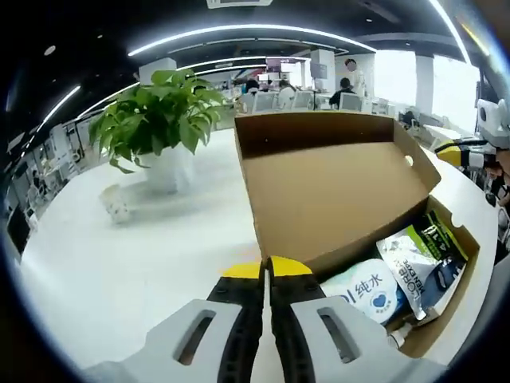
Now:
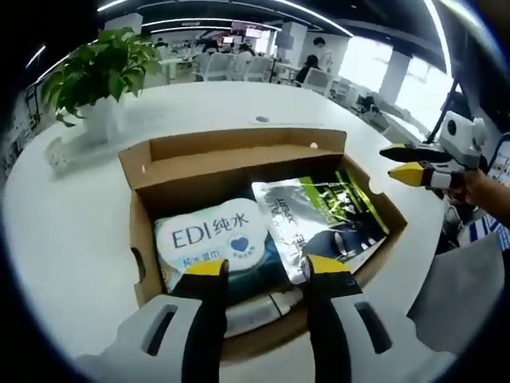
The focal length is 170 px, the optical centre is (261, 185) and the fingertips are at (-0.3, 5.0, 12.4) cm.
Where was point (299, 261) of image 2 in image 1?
[419, 302]
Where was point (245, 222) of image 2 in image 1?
[379, 280]
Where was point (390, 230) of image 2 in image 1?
[469, 256]
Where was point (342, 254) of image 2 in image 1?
[443, 287]
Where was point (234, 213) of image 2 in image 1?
[370, 275]
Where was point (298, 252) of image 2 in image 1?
[418, 295]
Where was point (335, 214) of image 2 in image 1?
[435, 254]
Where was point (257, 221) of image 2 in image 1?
[388, 277]
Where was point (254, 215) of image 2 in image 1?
[385, 272]
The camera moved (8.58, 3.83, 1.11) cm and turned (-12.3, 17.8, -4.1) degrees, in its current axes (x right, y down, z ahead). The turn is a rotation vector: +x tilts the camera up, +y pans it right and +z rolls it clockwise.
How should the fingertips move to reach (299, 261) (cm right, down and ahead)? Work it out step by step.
Match in image 1: (419, 302)
Lens distortion: too large to triangulate
Depth: about 13.6 cm
Right of the camera: about 3.3 cm
Down from the camera: about 6.6 cm
From the fingertips = (right, down, depth) - fingertips = (3.3, 6.6, 13.6) - (-0.3, 5.0, 12.4) = (3.6, 1.6, 1.2) cm
Between the fingers? maybe
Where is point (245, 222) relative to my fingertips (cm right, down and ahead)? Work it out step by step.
Match in image 1: (379, 280)
Lens distortion: too large to triangulate
Depth: about 15.9 cm
Right of the camera = (x - centre x) * depth / focal length = (245 - 261) * 15.9 / 170 = -1.5 cm
Down from the camera = (y - centre y) * depth / focal length = (222 - 185) * 15.9 / 170 = 3.5 cm
From the fingertips = (right, down, depth) - fingertips = (-1.5, 3.5, 15.9) - (-0.3, 5.0, 12.4) = (-1.2, -1.5, 3.5) cm
Between the fingers? no
